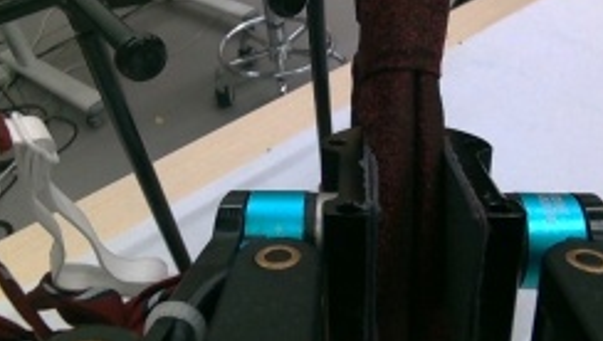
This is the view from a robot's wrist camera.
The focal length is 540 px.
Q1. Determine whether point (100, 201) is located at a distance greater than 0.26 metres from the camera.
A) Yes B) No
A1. A

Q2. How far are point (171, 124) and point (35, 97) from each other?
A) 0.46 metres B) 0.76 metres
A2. A

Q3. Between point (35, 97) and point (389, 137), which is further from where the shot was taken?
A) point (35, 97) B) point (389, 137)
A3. A

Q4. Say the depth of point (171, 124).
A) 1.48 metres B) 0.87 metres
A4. A

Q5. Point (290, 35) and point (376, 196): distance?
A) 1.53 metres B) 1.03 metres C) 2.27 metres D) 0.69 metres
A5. A

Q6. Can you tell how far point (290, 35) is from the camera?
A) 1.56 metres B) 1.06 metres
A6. A

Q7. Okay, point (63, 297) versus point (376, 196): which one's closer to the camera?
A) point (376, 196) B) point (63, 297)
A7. A

